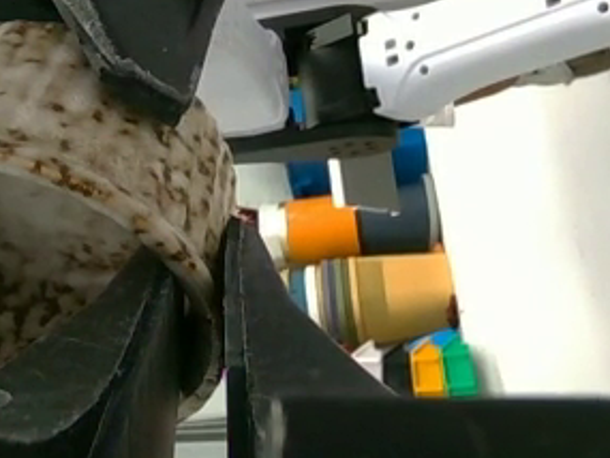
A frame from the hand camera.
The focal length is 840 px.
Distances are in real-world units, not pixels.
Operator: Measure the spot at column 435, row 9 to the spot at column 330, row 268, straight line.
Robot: 7.3 feet.
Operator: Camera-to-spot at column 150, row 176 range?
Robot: 0.4 feet.
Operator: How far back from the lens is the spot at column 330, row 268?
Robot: 8.9 feet.
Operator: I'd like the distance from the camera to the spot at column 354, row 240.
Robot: 9.2 feet.
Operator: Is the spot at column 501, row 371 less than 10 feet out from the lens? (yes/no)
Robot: Yes.
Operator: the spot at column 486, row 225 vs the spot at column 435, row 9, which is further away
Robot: The spot at column 486, row 225.
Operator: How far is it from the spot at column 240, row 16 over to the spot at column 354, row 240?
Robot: 7.8 feet.
